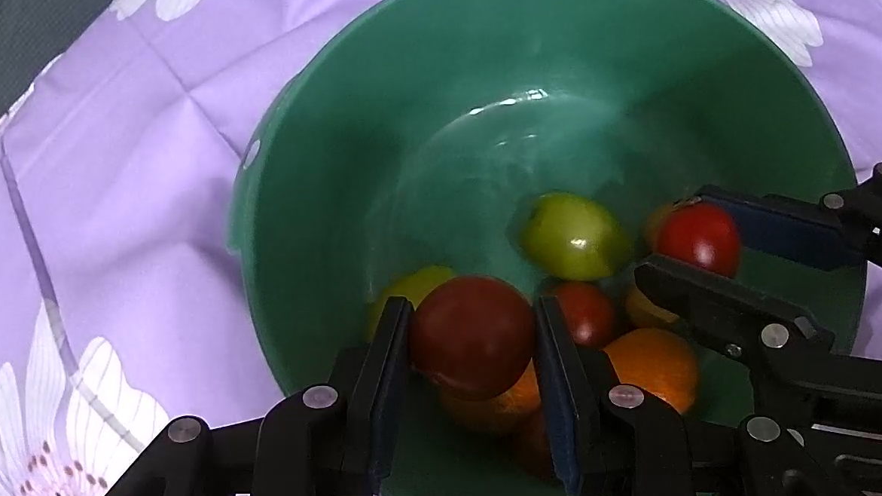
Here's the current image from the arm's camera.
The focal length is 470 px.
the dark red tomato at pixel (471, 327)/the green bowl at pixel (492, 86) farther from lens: green bowl
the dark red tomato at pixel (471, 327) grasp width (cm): 2.9
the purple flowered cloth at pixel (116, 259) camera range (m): 0.195
